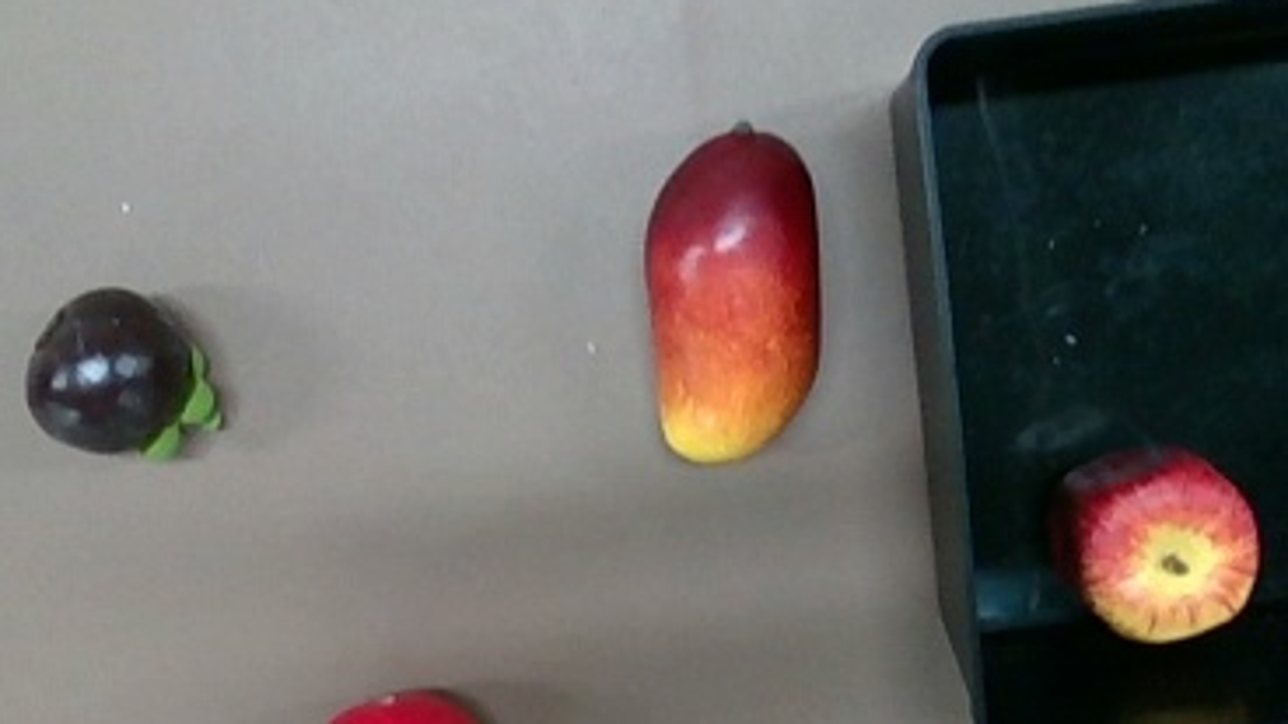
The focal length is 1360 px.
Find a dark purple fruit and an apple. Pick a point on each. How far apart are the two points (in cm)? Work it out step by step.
Dark purple fruit: pixel (120, 379), depth: about 49.3 cm
Apple: pixel (1156, 536), depth: about 46.9 cm
Difference across the image: about 37.1 cm
Depth difference = 49.3 - 46.9 = 2.4 cm
Total distance = sqrt(difference across the image^2 + depth difference^2) = sqrt(37.1^2 + 2.4^2) = 37.2 cm
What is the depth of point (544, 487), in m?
0.54
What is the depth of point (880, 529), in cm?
54.1
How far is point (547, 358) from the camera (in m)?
0.54
